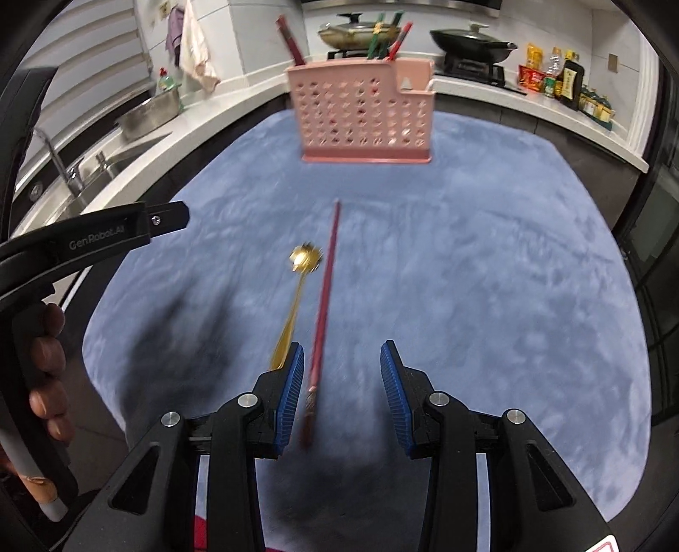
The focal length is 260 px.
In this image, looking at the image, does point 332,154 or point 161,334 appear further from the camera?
point 332,154

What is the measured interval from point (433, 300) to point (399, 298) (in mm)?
28

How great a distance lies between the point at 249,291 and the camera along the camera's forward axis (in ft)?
0.753

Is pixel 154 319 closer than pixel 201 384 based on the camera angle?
No

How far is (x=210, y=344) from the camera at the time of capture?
202mm

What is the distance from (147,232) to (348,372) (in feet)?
0.516

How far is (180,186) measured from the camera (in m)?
0.447

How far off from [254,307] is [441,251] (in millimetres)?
177

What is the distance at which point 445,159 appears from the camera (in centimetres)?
33.2

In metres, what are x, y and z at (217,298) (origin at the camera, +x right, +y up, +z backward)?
(-0.117, -0.012, -0.229)

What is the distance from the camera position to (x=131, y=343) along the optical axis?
20.9 centimetres

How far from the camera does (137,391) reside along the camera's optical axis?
17.8cm

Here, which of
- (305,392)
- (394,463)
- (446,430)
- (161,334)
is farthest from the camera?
(161,334)

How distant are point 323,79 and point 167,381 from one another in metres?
0.364

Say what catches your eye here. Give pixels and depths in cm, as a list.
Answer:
- gold spoon (297, 293): 22.3 cm
- pink perforated plastic utensil holder (363, 114): 28.1 cm
- blue plush mat (467, 263): 22.1 cm
- slender dark-red chopstick (325, 293): 21.7 cm

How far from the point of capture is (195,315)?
0.221 meters

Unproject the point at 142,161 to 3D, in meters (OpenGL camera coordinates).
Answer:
(-0.392, 0.245, -0.364)

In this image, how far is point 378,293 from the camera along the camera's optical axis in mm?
213
